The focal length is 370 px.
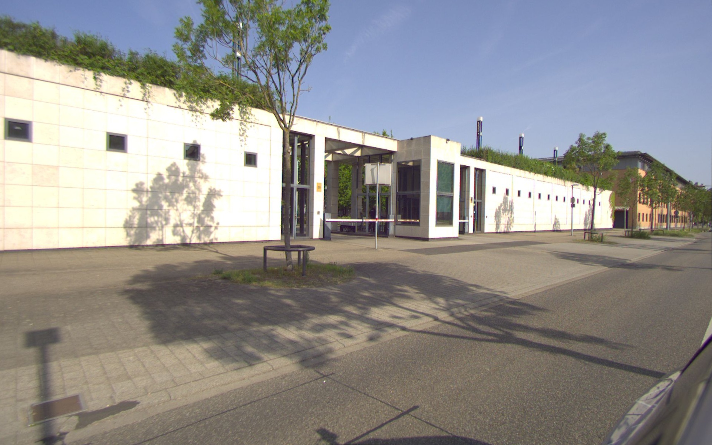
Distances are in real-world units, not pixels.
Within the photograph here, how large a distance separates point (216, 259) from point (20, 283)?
4.27m

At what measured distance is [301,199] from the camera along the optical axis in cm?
1893

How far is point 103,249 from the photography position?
1167cm

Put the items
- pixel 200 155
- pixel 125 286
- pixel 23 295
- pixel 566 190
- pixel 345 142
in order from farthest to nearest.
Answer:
pixel 566 190, pixel 345 142, pixel 200 155, pixel 125 286, pixel 23 295

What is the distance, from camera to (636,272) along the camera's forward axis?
11152 mm

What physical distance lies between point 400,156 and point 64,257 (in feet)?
53.3

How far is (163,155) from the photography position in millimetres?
13099

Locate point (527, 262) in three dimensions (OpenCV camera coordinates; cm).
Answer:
(603, 145, 1257)

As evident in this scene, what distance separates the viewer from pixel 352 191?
28.0 m

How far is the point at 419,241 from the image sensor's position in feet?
62.2

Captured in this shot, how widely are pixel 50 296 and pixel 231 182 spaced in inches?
363

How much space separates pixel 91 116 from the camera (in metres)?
11.7

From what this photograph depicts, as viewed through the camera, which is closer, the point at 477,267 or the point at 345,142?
the point at 477,267

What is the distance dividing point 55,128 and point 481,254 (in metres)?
14.8

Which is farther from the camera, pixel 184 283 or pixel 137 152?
pixel 137 152

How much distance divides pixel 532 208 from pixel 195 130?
1236 inches

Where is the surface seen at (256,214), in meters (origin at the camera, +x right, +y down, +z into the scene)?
(-4.02, -0.14, 15.65)

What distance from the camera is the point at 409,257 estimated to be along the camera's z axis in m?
12.5

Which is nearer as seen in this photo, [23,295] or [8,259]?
[23,295]

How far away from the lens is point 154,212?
42.5 feet

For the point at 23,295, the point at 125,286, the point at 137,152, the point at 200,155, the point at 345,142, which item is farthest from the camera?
the point at 345,142

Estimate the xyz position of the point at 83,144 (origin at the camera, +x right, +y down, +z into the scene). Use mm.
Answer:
(-8401, -2242, 11555)

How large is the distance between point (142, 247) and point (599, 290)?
43.9ft
